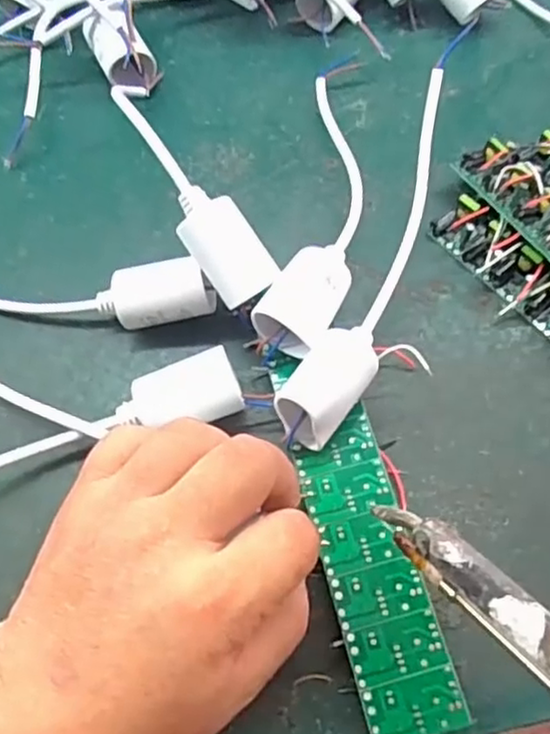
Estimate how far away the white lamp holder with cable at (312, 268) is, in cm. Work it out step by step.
Endpoints: (334, 69), (259, 344)
Actual size ≈ 14.3 cm
Size in the image = √((334 − 259)² + (344 − 69)²) = 285 px
Focal length ≈ 680 px
Depth = focal length × actual size ÷ size in the image = 680 × 14.3 ÷ 285 = 34.1 cm
